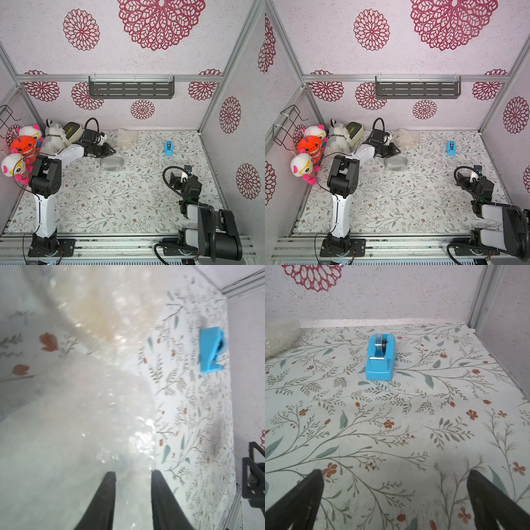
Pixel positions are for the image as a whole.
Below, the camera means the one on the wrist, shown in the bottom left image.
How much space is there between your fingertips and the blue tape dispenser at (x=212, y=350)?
32.0 centimeters.
